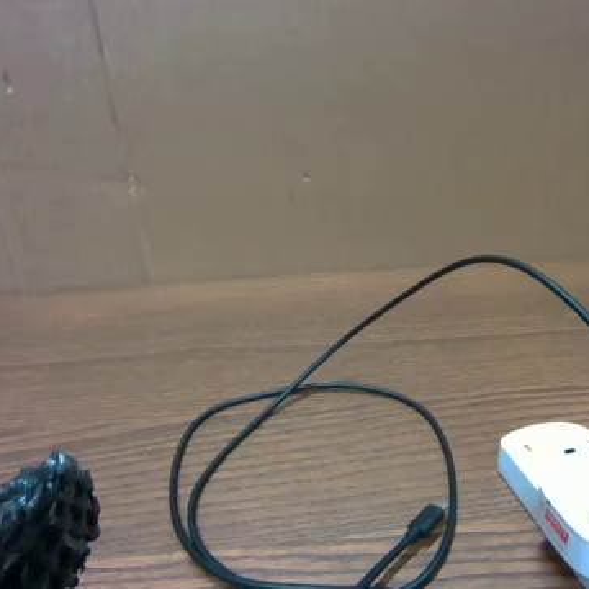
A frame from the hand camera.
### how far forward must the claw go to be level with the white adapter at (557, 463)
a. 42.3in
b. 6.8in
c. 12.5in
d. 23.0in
b

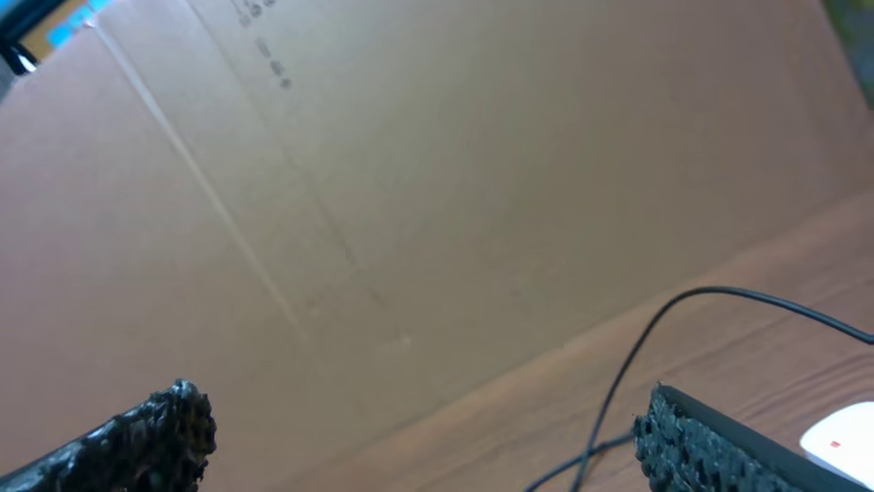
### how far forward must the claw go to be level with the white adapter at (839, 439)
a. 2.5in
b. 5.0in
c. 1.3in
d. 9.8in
b

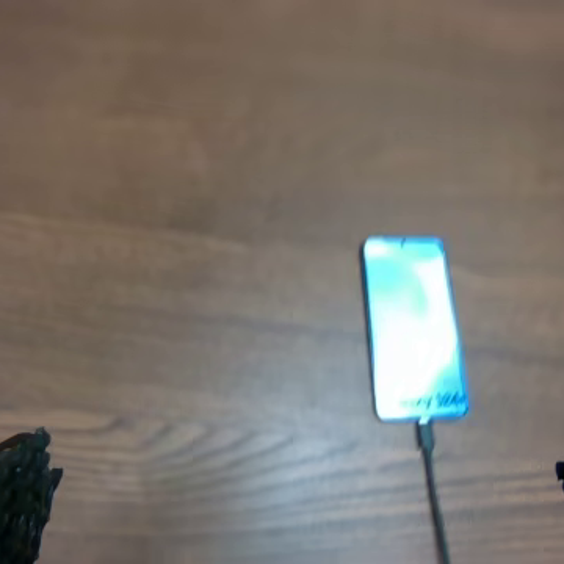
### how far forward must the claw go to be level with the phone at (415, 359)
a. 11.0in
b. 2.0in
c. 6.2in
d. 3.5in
a

